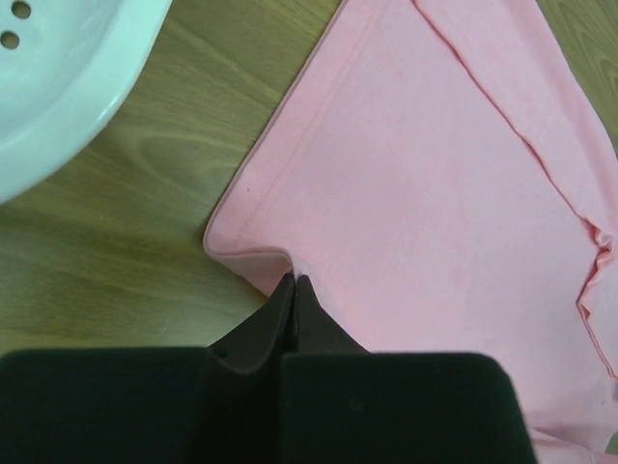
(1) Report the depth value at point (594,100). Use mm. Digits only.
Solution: 365
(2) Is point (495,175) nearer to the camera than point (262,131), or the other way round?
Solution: point (262,131)
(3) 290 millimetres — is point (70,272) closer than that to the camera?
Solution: yes
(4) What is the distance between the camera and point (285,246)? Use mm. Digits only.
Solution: 210
